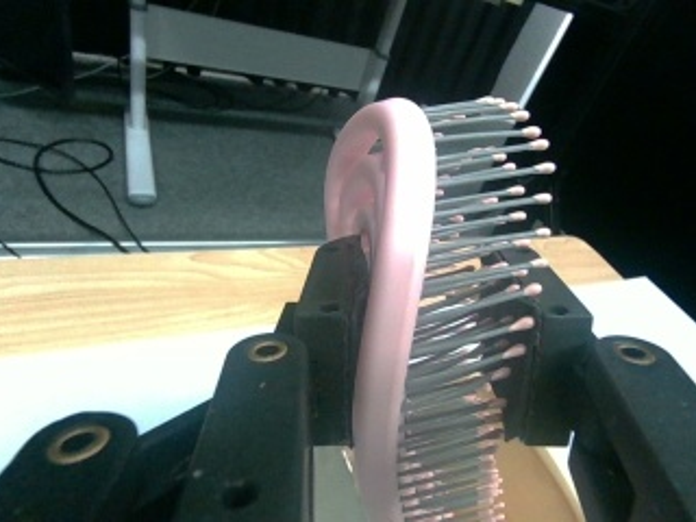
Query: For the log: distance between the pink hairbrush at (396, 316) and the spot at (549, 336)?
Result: Close to 2.7 cm.
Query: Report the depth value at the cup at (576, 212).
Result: No cup in view, so I can't say.
